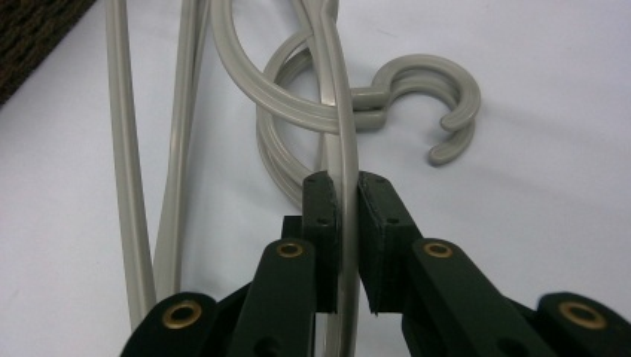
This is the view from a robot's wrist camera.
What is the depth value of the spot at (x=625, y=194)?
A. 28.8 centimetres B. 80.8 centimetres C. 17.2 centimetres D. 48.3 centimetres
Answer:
C. 17.2 centimetres
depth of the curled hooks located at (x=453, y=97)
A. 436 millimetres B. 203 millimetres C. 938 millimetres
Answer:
B. 203 millimetres
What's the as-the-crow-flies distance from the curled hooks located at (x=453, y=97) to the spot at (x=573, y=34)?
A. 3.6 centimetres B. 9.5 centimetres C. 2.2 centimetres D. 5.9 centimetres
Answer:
B. 9.5 centimetres
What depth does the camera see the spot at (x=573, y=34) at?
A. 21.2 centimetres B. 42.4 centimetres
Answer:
A. 21.2 centimetres
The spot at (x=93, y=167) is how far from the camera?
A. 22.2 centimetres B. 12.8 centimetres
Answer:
A. 22.2 centimetres
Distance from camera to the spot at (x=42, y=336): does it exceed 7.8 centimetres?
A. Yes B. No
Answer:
A. Yes
